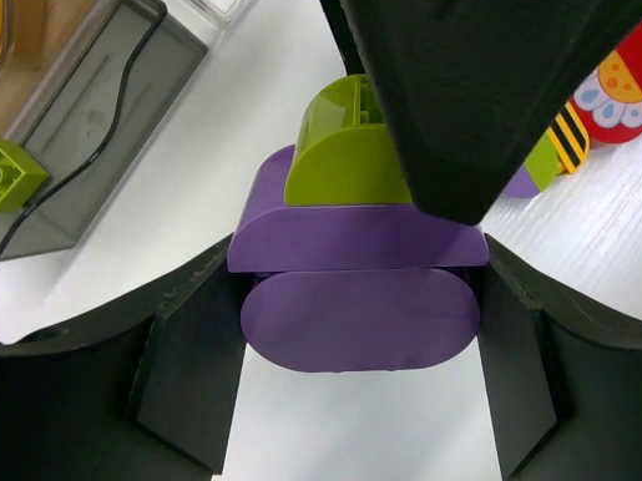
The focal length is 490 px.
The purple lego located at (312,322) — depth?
The camera is 0.124 meters from the purple lego located at (312,322).
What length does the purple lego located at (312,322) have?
0.060 meters, roughly.
